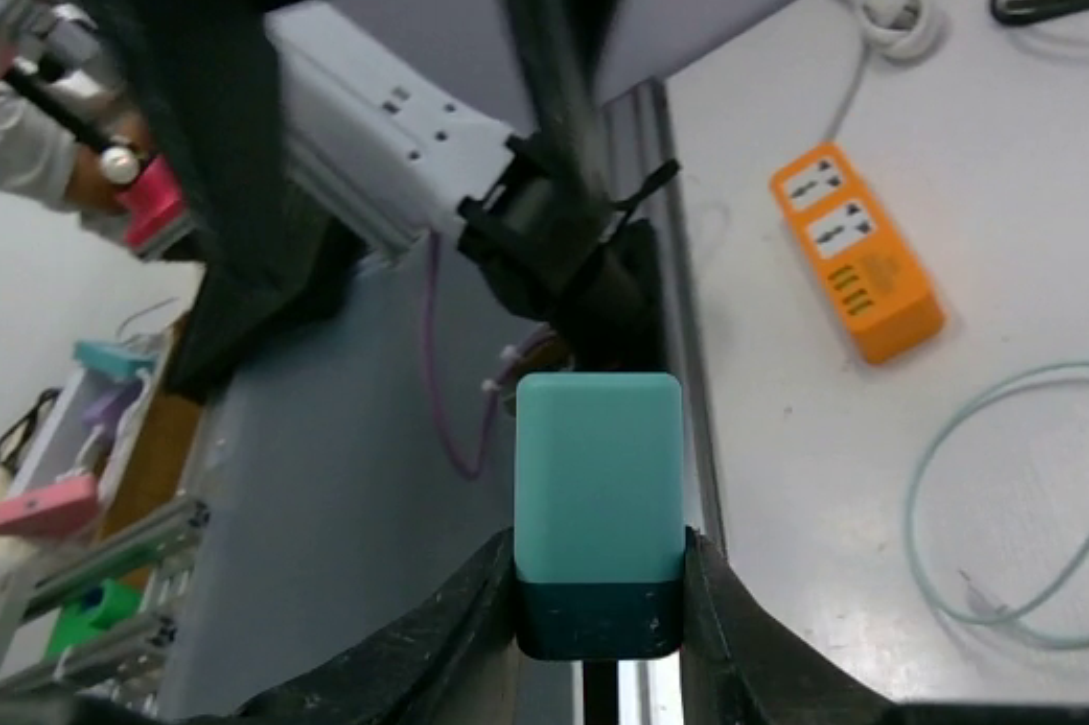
If the robot grabbed at the view's centre and missed the power strip, which way should the next attempt move, right or left?
Answer:
right
On a slide of this picture viewed from its printed side, which way from the teal charger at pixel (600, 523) is the power strip, left or right?
Answer:
right
If you need the longer item, which of the teal charger or the power strip should you not choose?
Answer:
the teal charger
Stretching a string straight from the camera to each, which of the teal charger or the power strip needs more string?
Answer:
the power strip
After applying np.flipud to the image, which would appear lower, the teal charger or the power strip?
Answer:
the power strip
